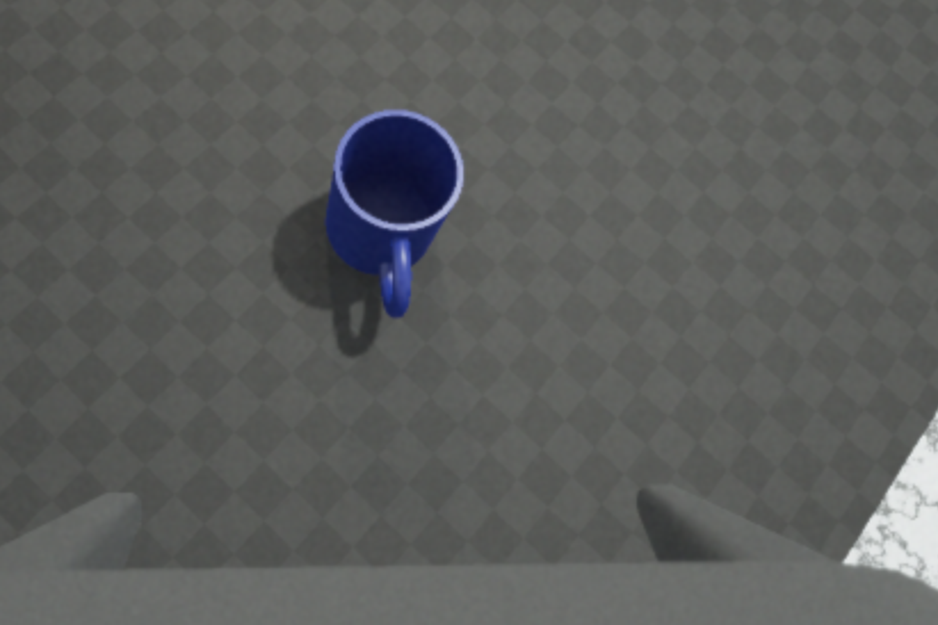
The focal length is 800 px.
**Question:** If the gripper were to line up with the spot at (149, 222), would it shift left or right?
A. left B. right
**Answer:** A

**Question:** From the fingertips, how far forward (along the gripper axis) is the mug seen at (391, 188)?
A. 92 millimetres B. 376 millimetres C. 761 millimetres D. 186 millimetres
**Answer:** B

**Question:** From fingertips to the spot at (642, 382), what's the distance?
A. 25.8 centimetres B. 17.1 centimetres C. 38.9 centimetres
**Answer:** C

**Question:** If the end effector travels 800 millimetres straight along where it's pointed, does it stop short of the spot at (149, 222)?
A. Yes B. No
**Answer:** B

